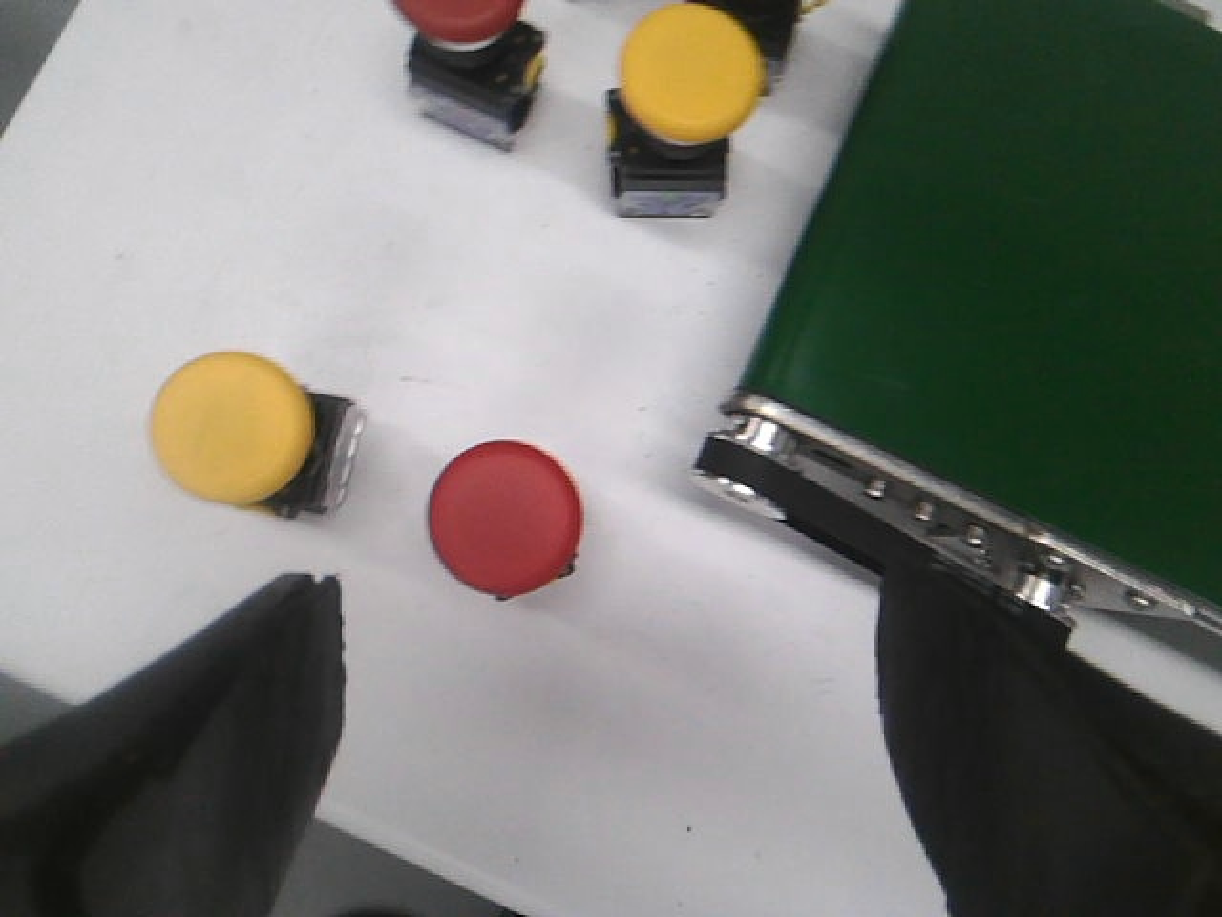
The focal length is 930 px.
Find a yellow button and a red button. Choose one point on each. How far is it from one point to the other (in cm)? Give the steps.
Yellow button: at (231, 425), depth ≈ 22.8 cm
Red button: at (503, 505), depth ≈ 22.9 cm
Gap in the image plane ≈ 6.8 cm
Depth gap = 22.9 - 22.8 = 0.1 cm
Total distance = sqrt(gap in the image plane^2 + depth gap^2) = sqrt(6.8^2 + 0.1^2) = 6.8 cm
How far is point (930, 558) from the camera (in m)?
0.26
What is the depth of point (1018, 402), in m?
0.24
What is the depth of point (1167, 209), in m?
0.26
